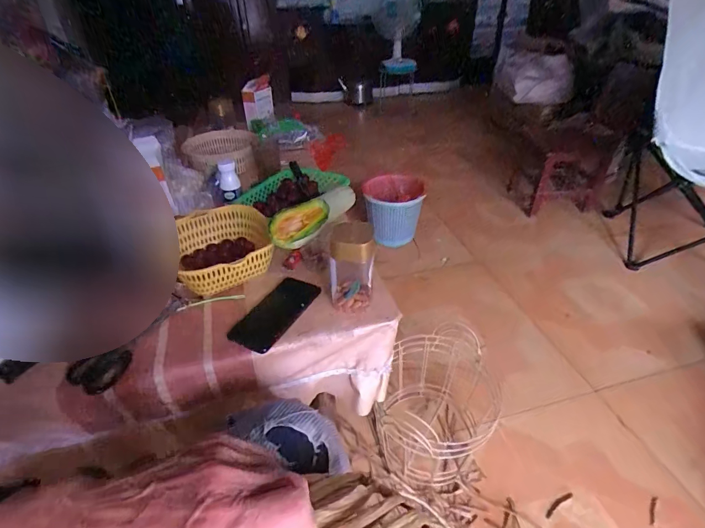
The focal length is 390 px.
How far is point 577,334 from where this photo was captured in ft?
4.44

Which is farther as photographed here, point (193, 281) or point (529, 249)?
point (529, 249)

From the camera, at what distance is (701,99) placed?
1.33 metres

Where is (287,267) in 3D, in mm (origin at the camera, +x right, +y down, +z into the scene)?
(-123, 6, 731)

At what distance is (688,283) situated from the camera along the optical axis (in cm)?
130.6

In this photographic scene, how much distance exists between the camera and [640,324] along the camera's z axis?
1321mm

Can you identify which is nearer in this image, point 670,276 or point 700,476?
point 700,476

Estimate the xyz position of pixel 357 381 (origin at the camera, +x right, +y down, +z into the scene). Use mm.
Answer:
(8, 197, 651)

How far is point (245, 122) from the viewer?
1.20 metres

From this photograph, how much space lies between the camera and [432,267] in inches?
58.34

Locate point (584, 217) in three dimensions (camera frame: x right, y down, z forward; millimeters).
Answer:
(1027, -204, 1711)

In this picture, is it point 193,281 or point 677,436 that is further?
point 677,436

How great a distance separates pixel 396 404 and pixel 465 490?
24.0cm

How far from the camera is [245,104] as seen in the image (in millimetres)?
1499

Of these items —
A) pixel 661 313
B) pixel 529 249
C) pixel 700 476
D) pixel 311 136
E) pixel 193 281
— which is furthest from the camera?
pixel 529 249

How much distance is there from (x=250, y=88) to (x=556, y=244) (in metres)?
1.40

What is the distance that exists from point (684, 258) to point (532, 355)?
0.70 meters

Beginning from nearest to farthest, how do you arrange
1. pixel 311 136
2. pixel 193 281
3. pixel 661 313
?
pixel 193 281 → pixel 311 136 → pixel 661 313

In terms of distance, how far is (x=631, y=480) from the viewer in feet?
2.73

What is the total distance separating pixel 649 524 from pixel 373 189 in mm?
1165

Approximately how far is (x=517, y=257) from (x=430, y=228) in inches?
15.88

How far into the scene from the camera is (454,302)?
131.5 cm

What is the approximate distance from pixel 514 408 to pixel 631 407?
0.28 metres
